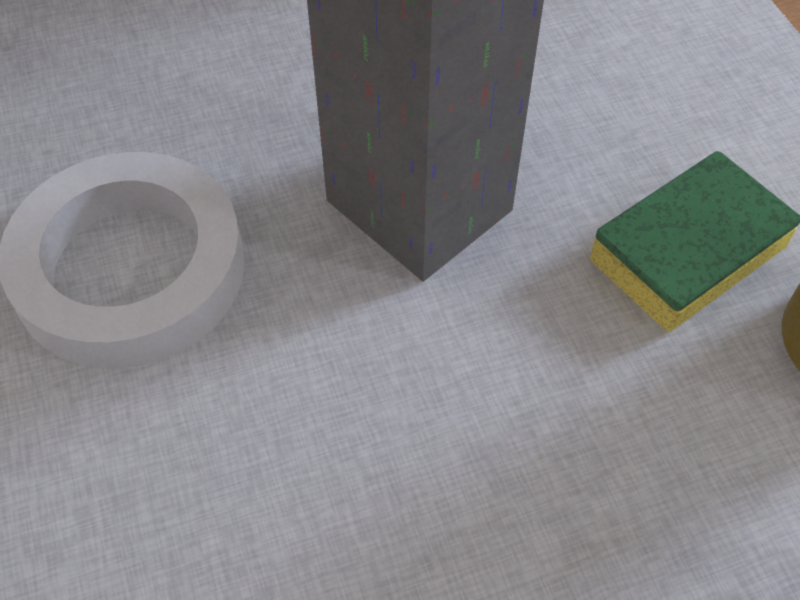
Compare the depth of the sponge at pixel <693, 239> and pixel <413, 136>; which is closer to the camera? Answer in a sentence.
Of the sponge at pixel <693, 239> and pixel <413, 136>, the lower depth value goes to pixel <413, 136>.
Which object lies further away from the lens, pixel <503, 16> or pixel <348, 205>? Answer in a sentence.
Between pixel <503, 16> and pixel <348, 205>, the more distant from the lens is pixel <348, 205>.
What distance separates the sponge at pixel <693, 239> from pixel <413, 136> in mm? Answer in a sentence.
Measured point to point, the sponge at pixel <693, 239> and pixel <413, 136> are 155mm apart.
So how far away from us is pixel <491, 185> in this picture in mm? Answer in a sentence.
Looking through the camera, pixel <491, 185> is about 482mm away.
